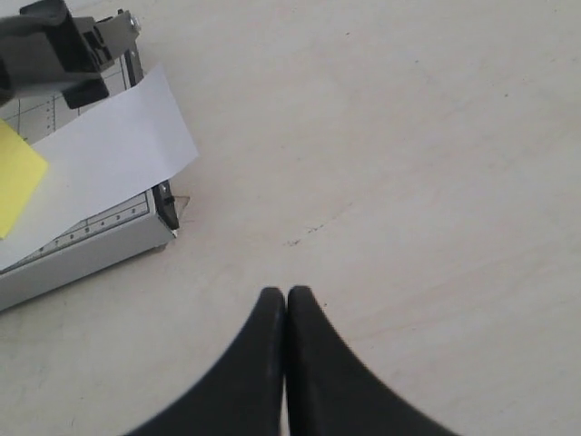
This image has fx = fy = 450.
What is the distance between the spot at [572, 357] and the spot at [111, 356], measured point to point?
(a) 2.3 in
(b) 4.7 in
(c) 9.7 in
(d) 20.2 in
(c) 9.7 in
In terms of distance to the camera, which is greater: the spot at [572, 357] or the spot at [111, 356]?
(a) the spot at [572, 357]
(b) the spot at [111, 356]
(b) the spot at [111, 356]
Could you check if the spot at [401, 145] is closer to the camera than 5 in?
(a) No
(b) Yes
(a) No
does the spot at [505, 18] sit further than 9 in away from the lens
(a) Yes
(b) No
(a) Yes
